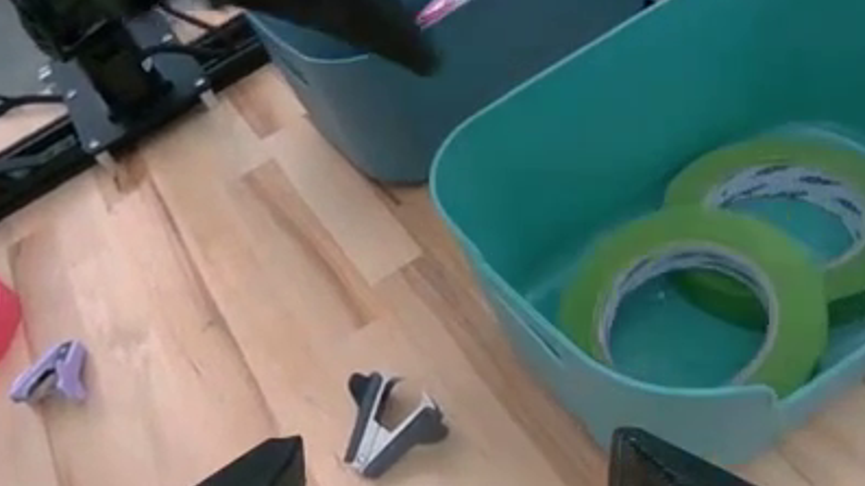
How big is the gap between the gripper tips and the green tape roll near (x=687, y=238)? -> 28.2 cm
